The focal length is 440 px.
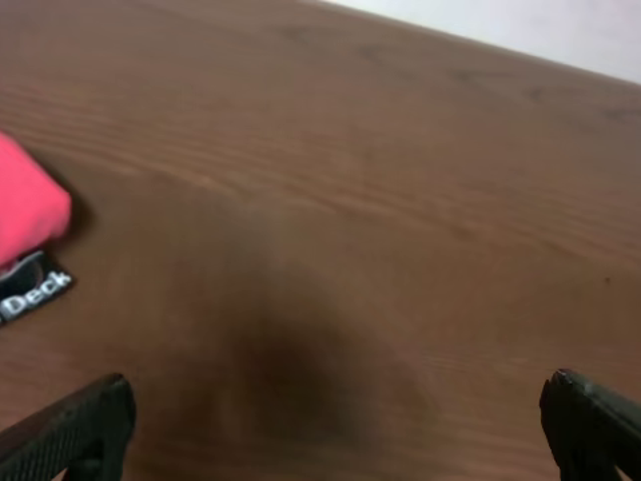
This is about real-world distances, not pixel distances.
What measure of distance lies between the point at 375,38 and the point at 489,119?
6.58 inches

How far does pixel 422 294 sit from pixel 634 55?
0.510m

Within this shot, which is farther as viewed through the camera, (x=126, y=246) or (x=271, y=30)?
(x=271, y=30)

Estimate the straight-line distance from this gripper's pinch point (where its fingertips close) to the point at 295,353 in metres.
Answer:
0.149

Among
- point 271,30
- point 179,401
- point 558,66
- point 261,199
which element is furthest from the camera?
point 558,66

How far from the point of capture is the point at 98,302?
0.780 feet

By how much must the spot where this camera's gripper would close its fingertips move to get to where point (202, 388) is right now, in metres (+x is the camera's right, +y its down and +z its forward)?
(-0.062, 0.040, 0.125)

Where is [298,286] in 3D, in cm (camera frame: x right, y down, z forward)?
(-1.3, 2.8, 26.8)

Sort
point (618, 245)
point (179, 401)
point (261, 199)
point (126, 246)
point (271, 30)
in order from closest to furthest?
point (179, 401)
point (126, 246)
point (261, 199)
point (618, 245)
point (271, 30)

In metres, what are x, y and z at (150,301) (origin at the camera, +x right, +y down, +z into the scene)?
(-0.094, 0.034, 0.244)

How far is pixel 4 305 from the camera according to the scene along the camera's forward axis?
213 millimetres

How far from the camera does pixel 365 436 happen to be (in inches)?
8.65

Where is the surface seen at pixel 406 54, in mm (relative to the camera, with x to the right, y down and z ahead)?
(99, -213, 491)

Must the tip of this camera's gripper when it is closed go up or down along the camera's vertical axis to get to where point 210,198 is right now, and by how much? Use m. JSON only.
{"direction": "up", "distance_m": 0.063}

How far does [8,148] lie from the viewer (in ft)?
0.755

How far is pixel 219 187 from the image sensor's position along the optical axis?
1.007 ft

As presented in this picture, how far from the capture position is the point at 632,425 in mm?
68

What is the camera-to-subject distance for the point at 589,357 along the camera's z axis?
27.7 centimetres

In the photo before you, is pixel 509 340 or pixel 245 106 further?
pixel 245 106

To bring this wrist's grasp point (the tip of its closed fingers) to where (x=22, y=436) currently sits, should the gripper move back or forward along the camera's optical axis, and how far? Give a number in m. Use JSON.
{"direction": "back", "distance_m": 0.027}

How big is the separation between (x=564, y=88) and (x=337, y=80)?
11.92 inches

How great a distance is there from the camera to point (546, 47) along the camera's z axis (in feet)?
1.787

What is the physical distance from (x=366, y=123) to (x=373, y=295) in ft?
0.600

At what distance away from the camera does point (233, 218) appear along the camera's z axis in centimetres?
29.2

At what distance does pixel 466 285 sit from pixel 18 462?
272 millimetres

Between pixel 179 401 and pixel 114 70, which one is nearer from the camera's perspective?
pixel 179 401

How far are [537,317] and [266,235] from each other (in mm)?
192
